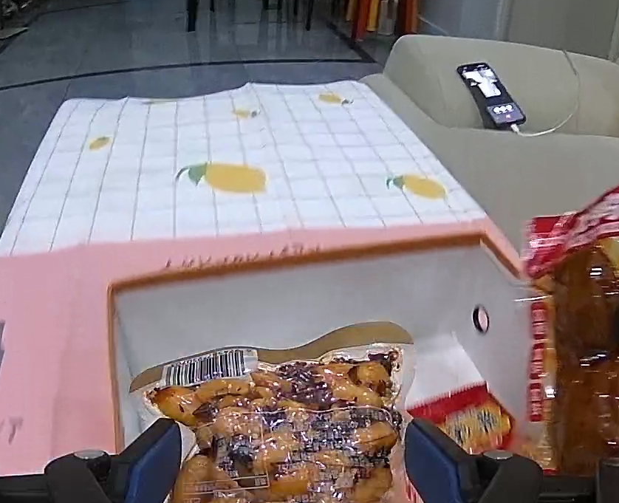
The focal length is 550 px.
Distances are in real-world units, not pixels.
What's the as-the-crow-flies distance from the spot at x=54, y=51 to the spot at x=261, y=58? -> approx. 120 centimeters
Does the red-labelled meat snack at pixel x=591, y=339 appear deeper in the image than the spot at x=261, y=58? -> no
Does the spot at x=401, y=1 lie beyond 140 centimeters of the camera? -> yes
